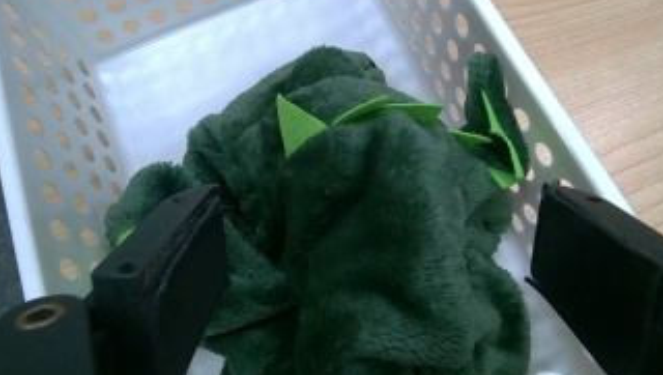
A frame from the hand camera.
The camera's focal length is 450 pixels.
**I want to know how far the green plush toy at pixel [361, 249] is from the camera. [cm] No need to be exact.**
12 centimetres

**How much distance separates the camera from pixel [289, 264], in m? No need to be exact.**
0.14 metres

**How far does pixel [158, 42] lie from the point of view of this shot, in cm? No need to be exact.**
24 centimetres

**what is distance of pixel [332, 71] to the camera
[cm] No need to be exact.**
16 centimetres

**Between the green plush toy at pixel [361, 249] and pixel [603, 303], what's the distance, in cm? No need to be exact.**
6 centimetres

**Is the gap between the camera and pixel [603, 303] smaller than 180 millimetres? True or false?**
true

